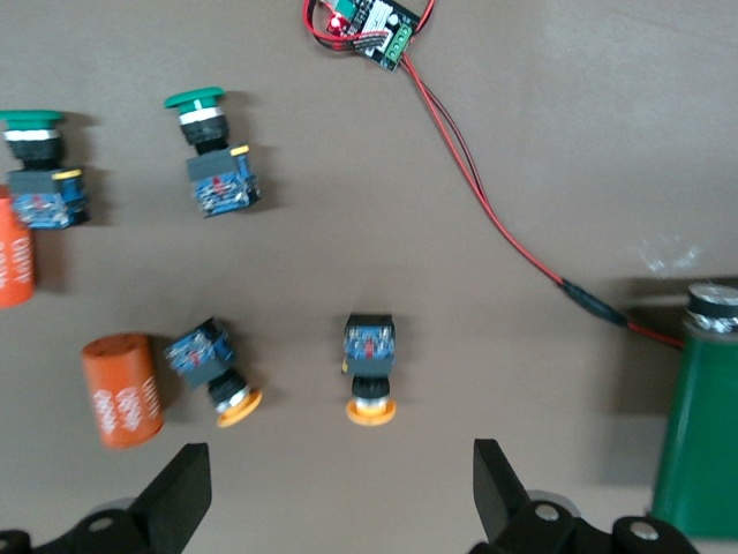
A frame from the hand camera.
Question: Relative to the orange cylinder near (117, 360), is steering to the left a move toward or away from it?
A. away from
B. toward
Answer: B

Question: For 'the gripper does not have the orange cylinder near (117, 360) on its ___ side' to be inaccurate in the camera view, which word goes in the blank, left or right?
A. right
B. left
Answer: B

